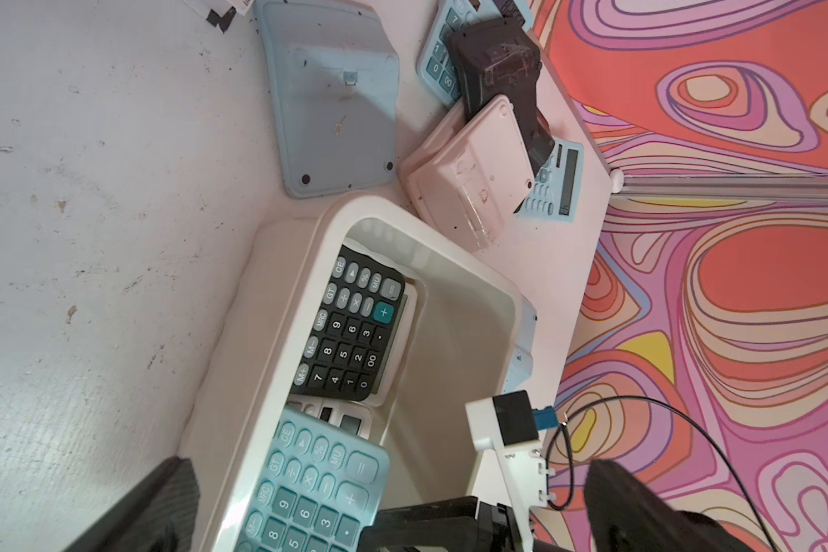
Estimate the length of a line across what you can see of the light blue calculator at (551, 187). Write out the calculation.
True size: about 11.8 cm
Edge pixels: (544, 218), (563, 140)
Size in pixels = sqrt((563 - 544)^2 + (218 - 140)^2) = 80 px
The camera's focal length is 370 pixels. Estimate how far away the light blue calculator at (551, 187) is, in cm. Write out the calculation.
Depth = focal length * true size / size in pixels = 370 * 11.8 / 80 = 54.6 cm
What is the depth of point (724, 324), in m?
0.684
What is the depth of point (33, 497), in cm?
23.4
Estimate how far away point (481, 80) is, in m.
0.379
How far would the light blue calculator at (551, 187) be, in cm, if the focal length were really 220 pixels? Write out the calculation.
Depth = focal length * true size / size in pixels = 220 * 11.8 / 80 = 32.5 cm
